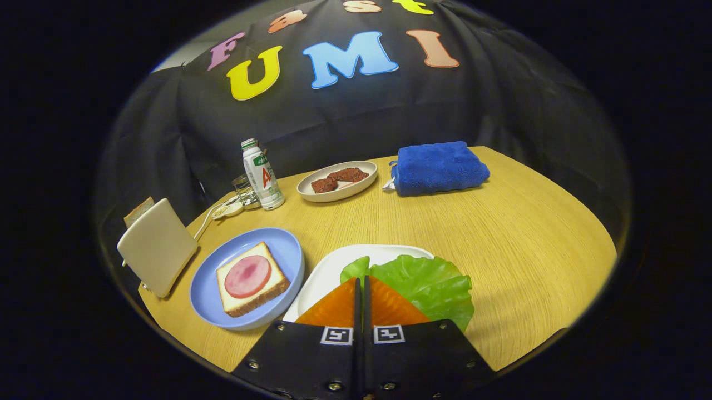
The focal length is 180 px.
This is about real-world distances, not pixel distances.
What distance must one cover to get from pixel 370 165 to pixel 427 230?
292 mm

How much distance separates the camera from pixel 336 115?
622 mm

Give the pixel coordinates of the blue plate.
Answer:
(214, 303)

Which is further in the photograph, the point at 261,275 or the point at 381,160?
the point at 381,160

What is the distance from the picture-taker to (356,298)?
10.5cm

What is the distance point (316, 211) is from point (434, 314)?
304 millimetres

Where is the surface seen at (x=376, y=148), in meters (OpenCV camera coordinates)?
(0.061, -0.269, 0.688)

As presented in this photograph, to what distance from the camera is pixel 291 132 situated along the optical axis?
0.661 meters

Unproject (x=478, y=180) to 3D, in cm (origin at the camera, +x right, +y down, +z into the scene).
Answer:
(21.3, -5.5, 28.0)

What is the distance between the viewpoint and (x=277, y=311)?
0.128 meters

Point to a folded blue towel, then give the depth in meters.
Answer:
(440,166), 0.294 meters

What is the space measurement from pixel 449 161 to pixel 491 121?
1.887ft

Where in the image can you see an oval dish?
(312,191)

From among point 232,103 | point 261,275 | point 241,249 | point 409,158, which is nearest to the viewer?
point 261,275

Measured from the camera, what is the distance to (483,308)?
10.8cm

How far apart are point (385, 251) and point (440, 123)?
65.6 centimetres

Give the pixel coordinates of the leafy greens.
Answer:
(429,284)

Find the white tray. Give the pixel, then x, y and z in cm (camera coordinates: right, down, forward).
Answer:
(327, 273), at (-3.7, 8.4, 18.8)

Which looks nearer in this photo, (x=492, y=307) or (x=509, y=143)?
(x=492, y=307)

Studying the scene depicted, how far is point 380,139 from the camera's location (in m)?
0.665

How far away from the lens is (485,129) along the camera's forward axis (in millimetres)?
576

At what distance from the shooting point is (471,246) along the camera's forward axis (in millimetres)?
181

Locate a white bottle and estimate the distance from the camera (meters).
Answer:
(262,175), 0.381 meters
